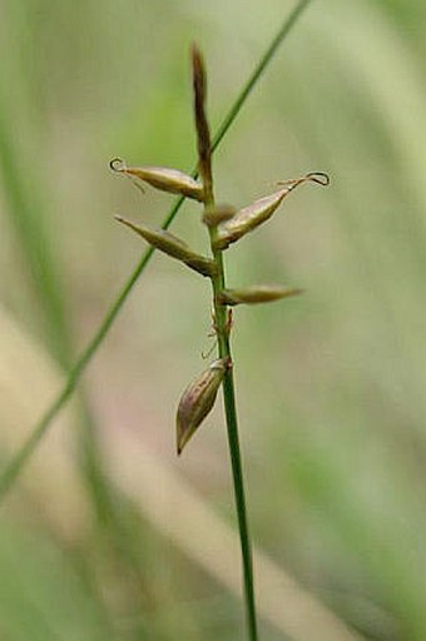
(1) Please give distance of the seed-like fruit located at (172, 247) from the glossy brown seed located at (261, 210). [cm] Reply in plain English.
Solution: The distance of the seed-like fruit located at (172, 247) from the glossy brown seed located at (261, 210) is about 0.5 centimetres.
